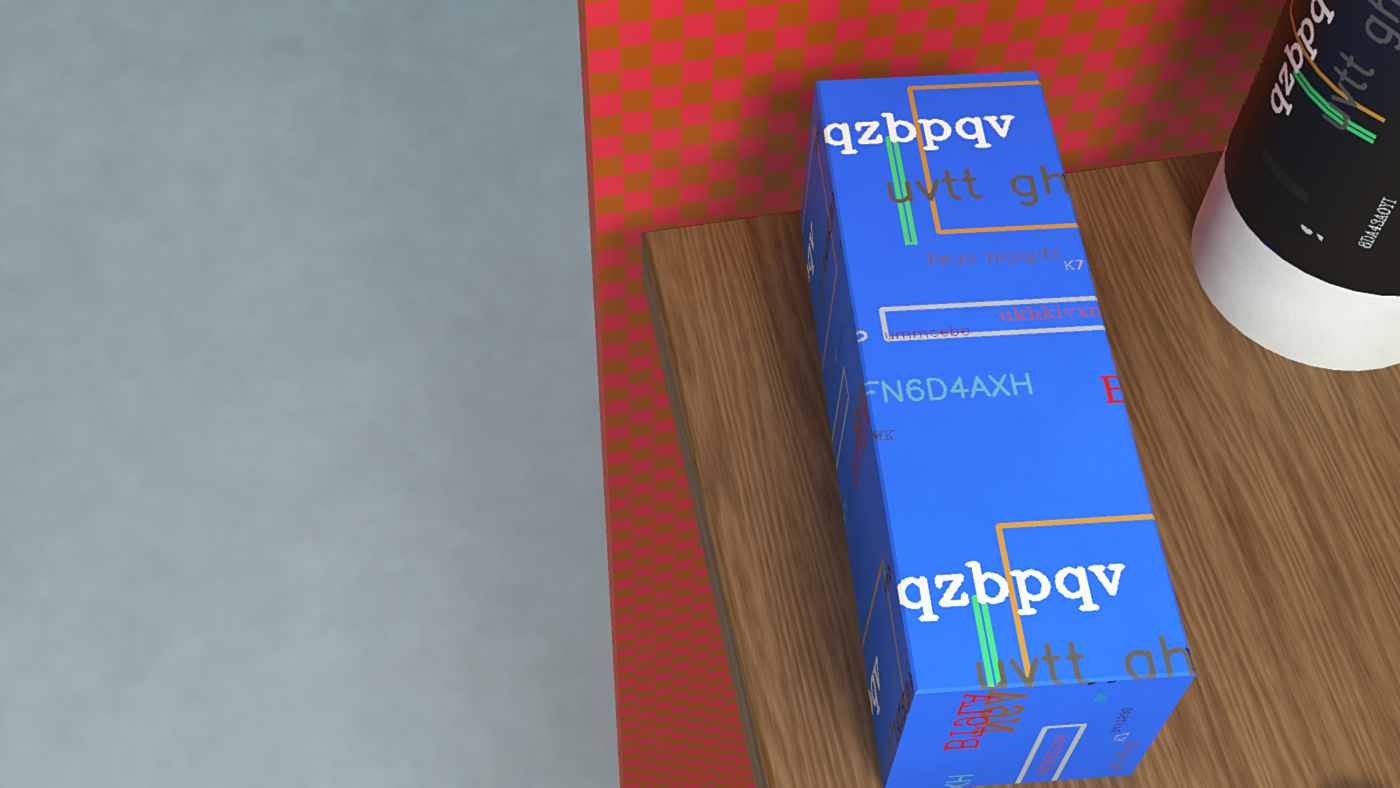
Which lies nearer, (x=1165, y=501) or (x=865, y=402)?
(x=865, y=402)

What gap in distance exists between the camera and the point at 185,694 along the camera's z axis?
1335 millimetres

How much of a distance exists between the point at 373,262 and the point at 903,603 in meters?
1.228

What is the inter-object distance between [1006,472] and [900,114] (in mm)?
126

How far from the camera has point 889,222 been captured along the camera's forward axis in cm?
48.2

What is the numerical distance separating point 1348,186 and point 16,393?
1284 mm

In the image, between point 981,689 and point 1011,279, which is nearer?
point 981,689

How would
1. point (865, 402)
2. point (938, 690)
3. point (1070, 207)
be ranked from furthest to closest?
point (1070, 207), point (865, 402), point (938, 690)

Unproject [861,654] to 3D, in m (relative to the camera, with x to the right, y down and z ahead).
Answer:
(0.046, 0.075, 0.482)

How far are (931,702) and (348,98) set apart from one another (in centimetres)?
139.8

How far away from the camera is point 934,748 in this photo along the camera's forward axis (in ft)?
1.422

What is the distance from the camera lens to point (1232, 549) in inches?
19.81

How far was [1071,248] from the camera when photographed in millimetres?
478

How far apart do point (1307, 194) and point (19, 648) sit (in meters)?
1.159

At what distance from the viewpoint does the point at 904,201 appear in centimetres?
48.6

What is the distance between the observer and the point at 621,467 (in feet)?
2.559

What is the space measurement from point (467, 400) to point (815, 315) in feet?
3.223

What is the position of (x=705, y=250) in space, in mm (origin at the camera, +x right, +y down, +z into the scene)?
(2, -48, 562)

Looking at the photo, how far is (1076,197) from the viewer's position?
0.578 meters

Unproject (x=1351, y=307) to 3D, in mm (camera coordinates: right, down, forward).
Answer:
(199, -26, 514)

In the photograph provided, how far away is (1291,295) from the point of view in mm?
521

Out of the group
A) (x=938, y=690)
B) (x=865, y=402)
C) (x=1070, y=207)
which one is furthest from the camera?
(x=1070, y=207)

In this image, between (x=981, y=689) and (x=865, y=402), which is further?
(x=865, y=402)
